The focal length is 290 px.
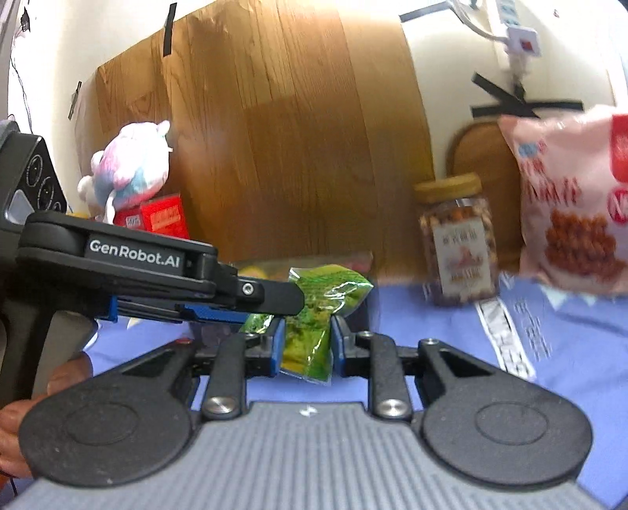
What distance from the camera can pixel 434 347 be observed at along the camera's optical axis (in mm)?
82

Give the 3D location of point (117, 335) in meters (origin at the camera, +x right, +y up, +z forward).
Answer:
(-0.311, -0.138, 0.397)

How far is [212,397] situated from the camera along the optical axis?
59 mm

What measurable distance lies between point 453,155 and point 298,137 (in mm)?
227

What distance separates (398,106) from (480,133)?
4.94 inches

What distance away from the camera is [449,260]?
318 millimetres

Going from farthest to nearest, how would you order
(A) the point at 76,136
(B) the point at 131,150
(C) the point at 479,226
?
(A) the point at 76,136, (B) the point at 131,150, (C) the point at 479,226

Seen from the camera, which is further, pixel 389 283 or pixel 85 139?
pixel 85 139

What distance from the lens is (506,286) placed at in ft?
1.032

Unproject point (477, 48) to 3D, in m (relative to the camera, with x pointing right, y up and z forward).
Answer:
(0.255, 0.302, 0.296)

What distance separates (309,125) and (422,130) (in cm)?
16.1

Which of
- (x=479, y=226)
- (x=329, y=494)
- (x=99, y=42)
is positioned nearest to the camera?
(x=329, y=494)

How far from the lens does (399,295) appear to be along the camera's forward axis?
39.2 centimetres

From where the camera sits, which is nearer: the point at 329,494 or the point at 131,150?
the point at 329,494

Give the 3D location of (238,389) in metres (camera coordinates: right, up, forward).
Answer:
(-0.016, -0.033, 0.064)

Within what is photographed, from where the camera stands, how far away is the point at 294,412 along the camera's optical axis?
5.5cm

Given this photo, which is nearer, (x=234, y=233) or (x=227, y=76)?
(x=227, y=76)

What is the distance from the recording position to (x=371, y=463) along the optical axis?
0.133ft

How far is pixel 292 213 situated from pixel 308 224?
0.032 meters

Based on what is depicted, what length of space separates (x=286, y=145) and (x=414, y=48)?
24.5 centimetres

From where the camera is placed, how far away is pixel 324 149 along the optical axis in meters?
0.404

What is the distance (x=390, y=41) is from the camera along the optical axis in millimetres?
322

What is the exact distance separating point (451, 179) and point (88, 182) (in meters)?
0.597
